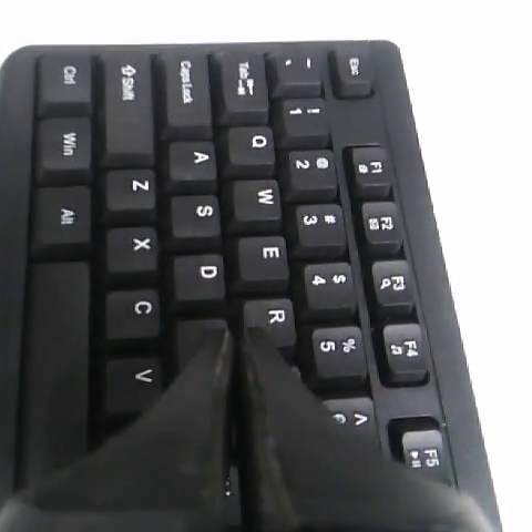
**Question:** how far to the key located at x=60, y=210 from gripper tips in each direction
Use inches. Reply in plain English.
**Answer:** Using the gripper's own axes, the move from the fingertips to the key located at x=60, y=210 is 2.0 inches left, 1.0 inches up and 2.2 inches forward.

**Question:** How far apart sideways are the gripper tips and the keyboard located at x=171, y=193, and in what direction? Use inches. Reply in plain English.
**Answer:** The left/right gap between the gripper fingers and the keyboard measures 0.7 inches left.

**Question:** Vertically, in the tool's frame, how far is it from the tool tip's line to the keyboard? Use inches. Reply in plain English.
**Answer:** The tool-frame vertical offset from the gripper line to the keyboard comes out to 1.2 inches up.

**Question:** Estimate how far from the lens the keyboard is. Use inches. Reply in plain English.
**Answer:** In camera coordinates, the keyboard has a depth of 6.6 inches.

